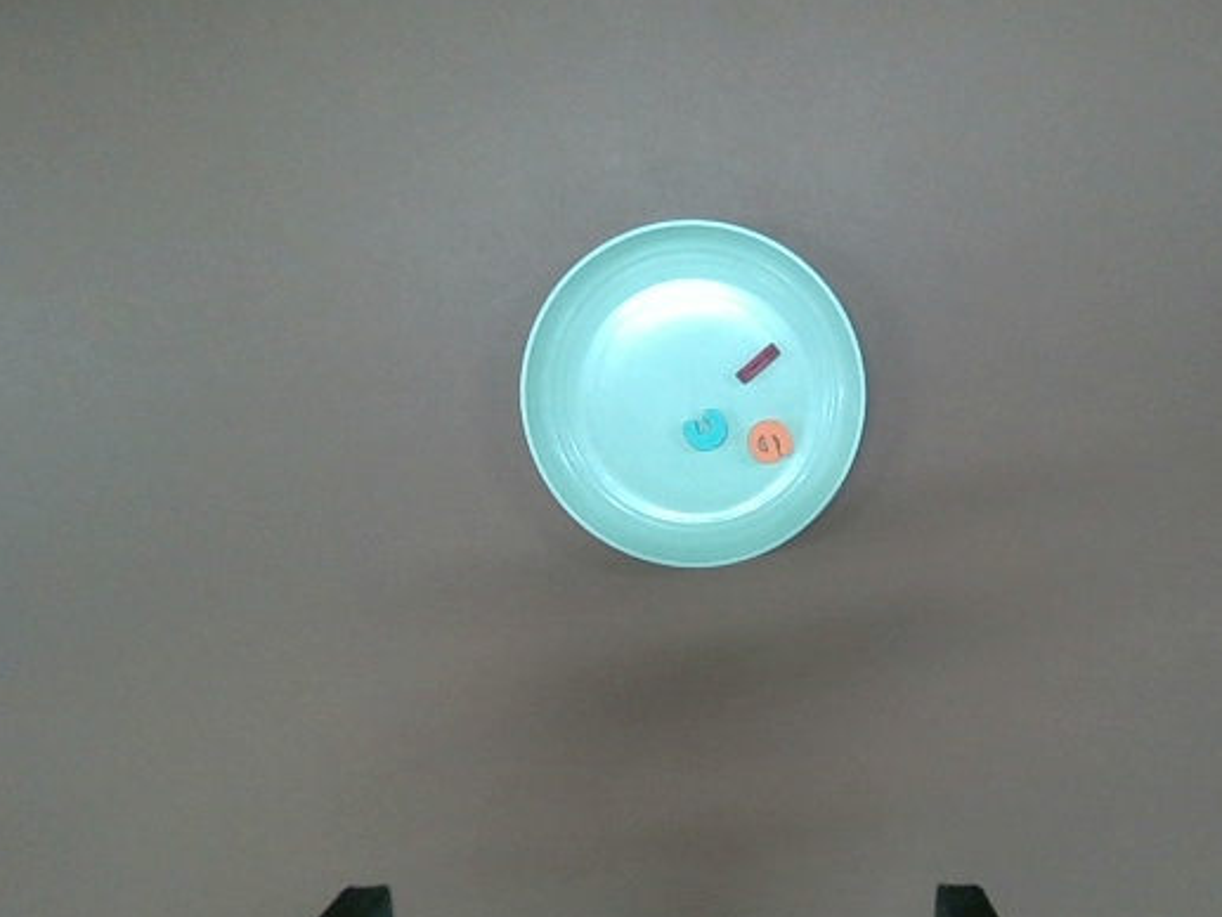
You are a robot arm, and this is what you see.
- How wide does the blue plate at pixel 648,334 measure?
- approximately 19.7 centimeters
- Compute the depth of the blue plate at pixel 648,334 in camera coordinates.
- approximately 53.7 centimeters
